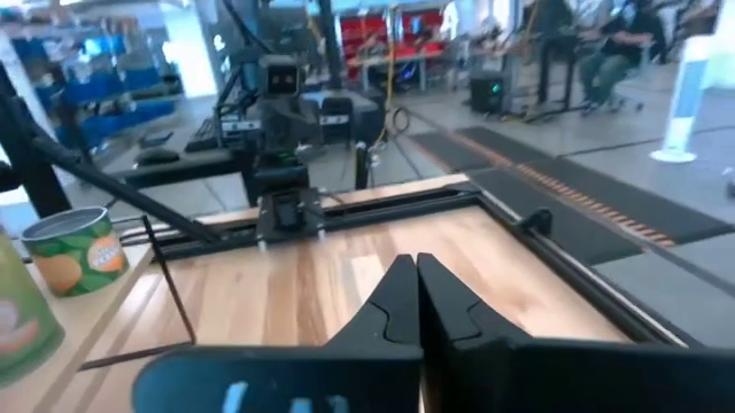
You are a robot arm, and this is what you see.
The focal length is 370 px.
Need to know if the orange-labelled can at (75,248) is further from the camera than the spot at pixel (477,218). True or false?
false
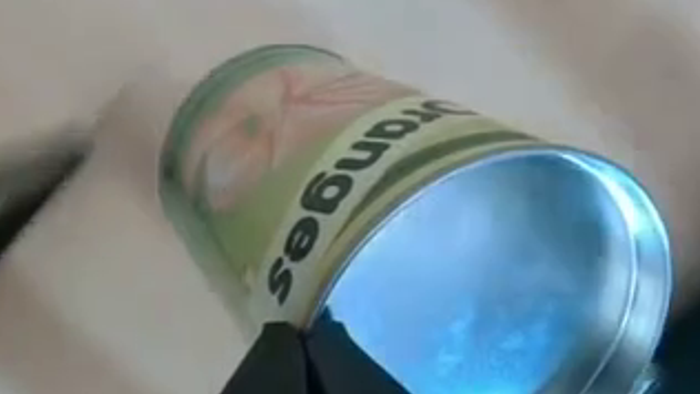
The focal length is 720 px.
Need to know if the green-labelled can at (430,264) is further from the camera than the spot at pixel (21,140). True or false?
false
